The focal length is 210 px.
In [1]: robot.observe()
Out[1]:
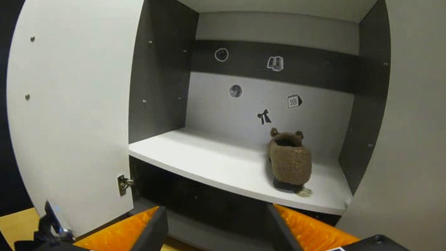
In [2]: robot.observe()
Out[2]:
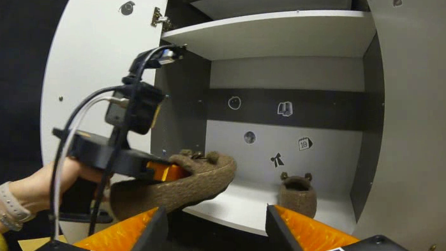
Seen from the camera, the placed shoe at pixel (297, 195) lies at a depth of 339 millimetres.
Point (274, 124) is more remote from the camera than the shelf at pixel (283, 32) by 200 millimetres.
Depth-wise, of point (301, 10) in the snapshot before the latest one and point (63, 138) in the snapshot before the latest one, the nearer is point (63, 138) in the snapshot before the latest one.
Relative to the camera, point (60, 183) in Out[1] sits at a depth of 271 millimetres.
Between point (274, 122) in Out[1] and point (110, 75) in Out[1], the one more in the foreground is point (110, 75) in Out[1].
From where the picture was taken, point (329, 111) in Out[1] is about 505 millimetres away.
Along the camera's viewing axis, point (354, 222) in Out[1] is 216 millimetres out.
